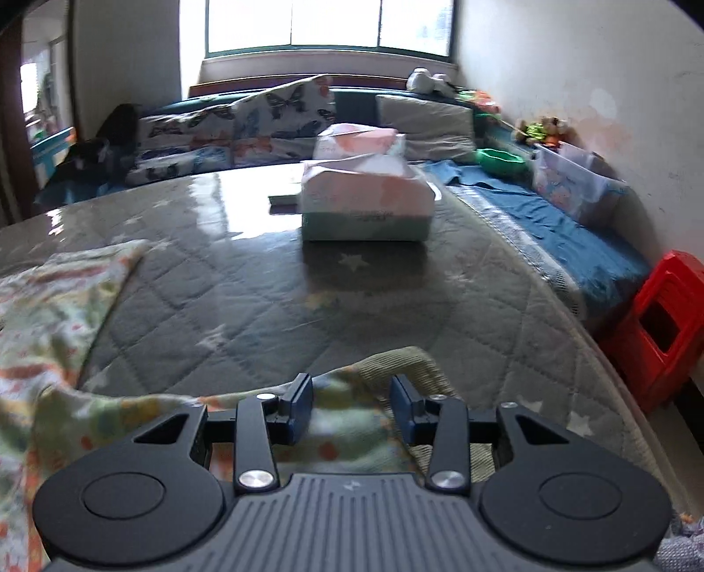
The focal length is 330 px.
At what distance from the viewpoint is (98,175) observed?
42.13 inches

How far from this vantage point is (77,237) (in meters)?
0.302

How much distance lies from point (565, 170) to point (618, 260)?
0.480 m

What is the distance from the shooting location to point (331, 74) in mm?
2034

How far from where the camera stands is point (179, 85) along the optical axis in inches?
55.32

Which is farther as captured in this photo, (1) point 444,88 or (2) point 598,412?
(1) point 444,88

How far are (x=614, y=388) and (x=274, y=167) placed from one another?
1.639ft

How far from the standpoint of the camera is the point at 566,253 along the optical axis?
93.8 cm

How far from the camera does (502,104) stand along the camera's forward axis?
1.762m

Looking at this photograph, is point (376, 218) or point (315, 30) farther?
point (315, 30)

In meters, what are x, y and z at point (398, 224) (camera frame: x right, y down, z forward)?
(0.040, -0.071, 0.278)

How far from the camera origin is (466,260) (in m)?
0.282

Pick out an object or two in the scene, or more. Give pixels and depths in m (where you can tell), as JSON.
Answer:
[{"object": "tissue pack", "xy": [365, 198], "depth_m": 0.264}, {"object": "red stool", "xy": [660, 326]}]

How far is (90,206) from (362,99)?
1.675 m

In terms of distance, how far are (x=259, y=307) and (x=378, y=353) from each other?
0.089m

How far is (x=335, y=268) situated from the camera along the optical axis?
0.858 feet

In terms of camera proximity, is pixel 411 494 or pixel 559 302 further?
pixel 559 302

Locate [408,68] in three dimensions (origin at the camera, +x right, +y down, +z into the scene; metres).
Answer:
(0.442, -1.908, 2.091)
